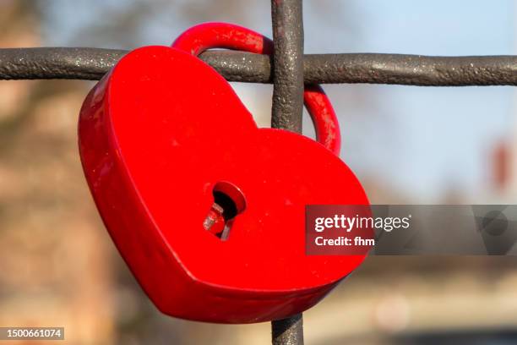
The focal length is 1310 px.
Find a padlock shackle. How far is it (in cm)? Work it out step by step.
Pixel: (263, 46)
Edge pixels: (198, 24), (340, 136)
Size in pixels = √((340 − 198)² + (136 − 24)²) = 181 px
True size ≈ 3.2 cm
Distance = focal length × true size ÷ size in pixels = 1310 × 3.2 ÷ 181 = 23.2 cm
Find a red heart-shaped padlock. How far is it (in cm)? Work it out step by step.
Pixel: (180, 181)
Edge pixels: (104, 77), (312, 303)
Size in pixels = √((312 − 104)² + (303 − 77)²) = 307 px
True size ≈ 4.6 cm
Distance = focal length × true size ÷ size in pixels = 1310 × 4.6 ÷ 307 = 19.6 cm
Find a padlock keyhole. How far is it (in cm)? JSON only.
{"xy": [224, 209], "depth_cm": 20.3}
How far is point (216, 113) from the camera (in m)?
0.206
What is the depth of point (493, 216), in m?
0.245
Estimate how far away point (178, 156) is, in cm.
19.5
